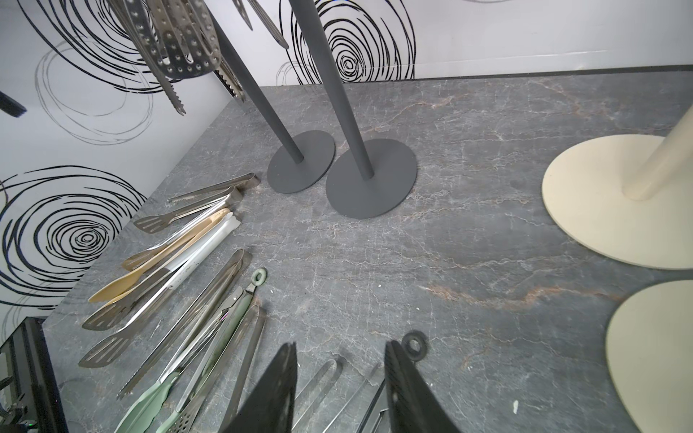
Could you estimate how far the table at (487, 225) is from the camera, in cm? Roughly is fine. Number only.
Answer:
27
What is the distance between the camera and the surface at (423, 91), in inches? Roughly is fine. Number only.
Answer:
16
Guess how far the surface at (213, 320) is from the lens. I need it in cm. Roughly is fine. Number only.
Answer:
32
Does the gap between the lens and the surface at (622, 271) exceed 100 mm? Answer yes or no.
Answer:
yes
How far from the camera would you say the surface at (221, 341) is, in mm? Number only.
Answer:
306
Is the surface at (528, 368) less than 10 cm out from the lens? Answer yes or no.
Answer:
no
